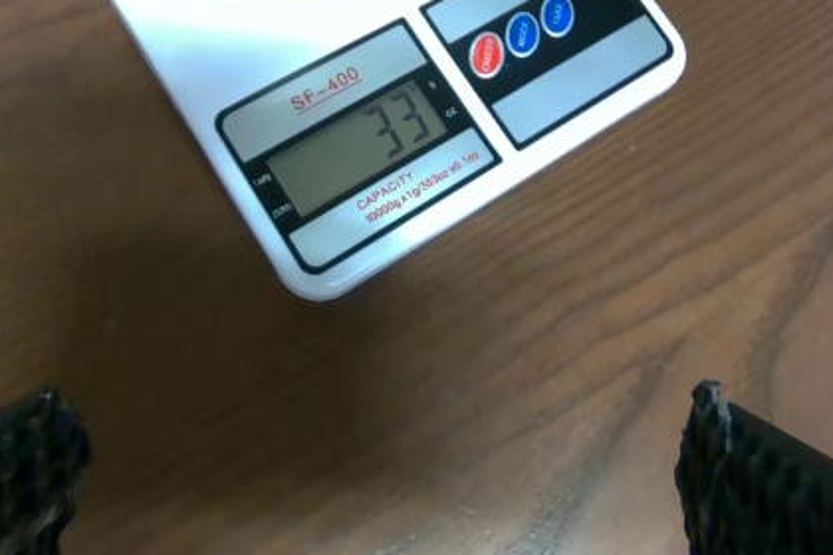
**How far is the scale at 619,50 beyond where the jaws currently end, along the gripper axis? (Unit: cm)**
13.7 centimetres forward.

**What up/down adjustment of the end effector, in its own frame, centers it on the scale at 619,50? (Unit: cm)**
Move 2.7 centimetres up.

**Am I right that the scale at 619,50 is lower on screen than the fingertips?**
No.

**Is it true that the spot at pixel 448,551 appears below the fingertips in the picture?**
Yes.

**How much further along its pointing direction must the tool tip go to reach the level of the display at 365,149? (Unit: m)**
That'd be 0.106 metres.

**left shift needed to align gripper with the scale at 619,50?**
No

